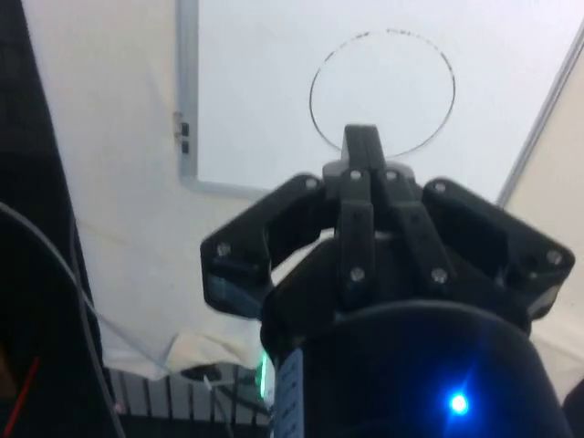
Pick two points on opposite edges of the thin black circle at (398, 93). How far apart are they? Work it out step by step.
Actual span ≈ 15.1 cm
Edges: (313, 79), (453, 103)
Apparent span = sqrt((453 - 313)^2 + (103 - 79)^2) = 142 px
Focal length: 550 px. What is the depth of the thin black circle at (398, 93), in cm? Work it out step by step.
Distance from the camera = focal length * actual span / apparent span = 550 * 15.1 / 142 = 58.5 cm
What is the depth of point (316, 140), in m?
0.629
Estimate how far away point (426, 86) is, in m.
0.579
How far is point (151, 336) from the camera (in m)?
0.903
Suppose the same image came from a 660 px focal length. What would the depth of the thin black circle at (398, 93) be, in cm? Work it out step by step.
Distance from the camera = focal length * actual span / apparent span = 660 * 15.1 / 142 = 70.2 cm
